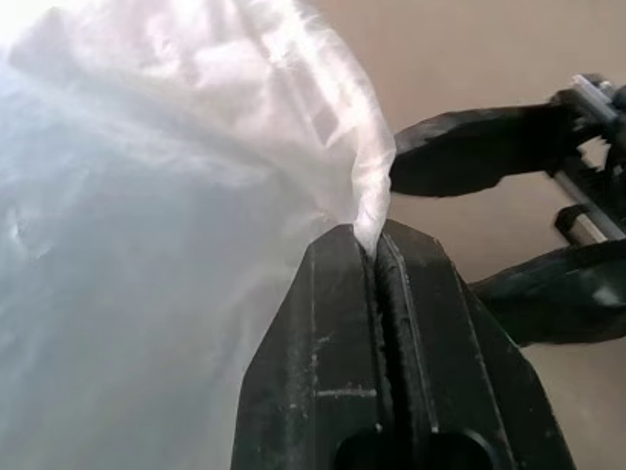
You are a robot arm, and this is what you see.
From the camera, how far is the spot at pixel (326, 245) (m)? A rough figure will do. 0.08
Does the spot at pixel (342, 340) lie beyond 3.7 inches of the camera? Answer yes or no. no
